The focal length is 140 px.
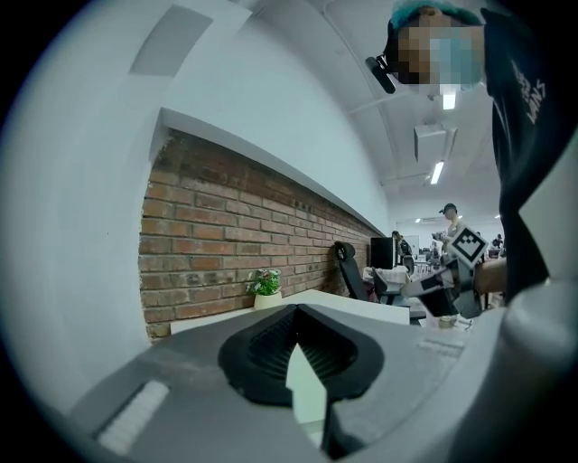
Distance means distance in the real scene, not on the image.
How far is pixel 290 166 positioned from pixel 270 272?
1.613 ft

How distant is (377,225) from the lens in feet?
7.111

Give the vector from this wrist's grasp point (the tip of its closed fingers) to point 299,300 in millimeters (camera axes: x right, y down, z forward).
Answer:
(24, 294, 571)

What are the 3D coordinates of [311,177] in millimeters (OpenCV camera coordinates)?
(98, -319, 716)

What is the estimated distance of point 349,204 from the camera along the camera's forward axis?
1.152m

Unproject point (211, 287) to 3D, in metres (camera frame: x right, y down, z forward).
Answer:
(-0.309, 0.197, 0.453)

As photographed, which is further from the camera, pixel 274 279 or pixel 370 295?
pixel 370 295

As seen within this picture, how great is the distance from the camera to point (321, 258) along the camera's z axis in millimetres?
1012

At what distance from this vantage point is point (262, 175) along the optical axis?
2.149 ft

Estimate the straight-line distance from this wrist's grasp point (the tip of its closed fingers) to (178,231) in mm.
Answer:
489

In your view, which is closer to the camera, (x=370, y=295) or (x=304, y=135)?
(x=304, y=135)

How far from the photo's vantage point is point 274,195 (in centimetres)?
70.9

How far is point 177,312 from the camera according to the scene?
348mm

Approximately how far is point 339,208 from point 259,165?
3.046 feet

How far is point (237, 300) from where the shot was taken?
0.525 meters

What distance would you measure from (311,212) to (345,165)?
2.120 ft

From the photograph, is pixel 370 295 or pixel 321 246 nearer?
pixel 321 246

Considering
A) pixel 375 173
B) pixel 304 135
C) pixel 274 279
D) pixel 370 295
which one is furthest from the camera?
pixel 375 173

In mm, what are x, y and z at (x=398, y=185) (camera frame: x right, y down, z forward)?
(3535, -1663, 3758)

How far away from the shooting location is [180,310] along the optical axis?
1.169 ft

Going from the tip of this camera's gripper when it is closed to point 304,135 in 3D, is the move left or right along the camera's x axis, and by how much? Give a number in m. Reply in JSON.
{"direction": "right", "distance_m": 0.059}

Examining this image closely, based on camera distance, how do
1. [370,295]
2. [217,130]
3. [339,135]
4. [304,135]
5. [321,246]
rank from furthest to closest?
[370,295] → [339,135] → [321,246] → [304,135] → [217,130]

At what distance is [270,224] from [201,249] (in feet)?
1.122

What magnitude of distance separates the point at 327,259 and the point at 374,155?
293.1 centimetres

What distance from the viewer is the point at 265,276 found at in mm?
564

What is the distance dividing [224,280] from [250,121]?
25.32 inches

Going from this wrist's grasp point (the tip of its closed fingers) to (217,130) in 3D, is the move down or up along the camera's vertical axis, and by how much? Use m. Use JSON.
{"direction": "up", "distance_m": 0.409}
